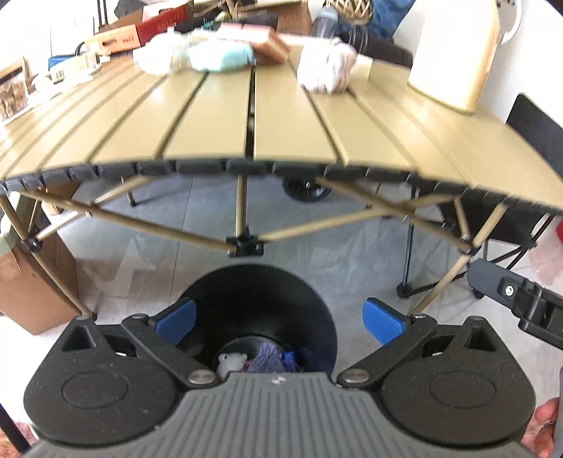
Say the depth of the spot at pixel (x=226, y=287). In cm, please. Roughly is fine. 38
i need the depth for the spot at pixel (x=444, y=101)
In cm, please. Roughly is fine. 33
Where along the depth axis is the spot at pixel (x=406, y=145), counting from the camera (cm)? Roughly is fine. 19
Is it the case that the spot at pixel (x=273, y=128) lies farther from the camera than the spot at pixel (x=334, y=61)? No
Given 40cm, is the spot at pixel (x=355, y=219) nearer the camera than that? Yes
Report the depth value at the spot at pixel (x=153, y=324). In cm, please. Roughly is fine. 9
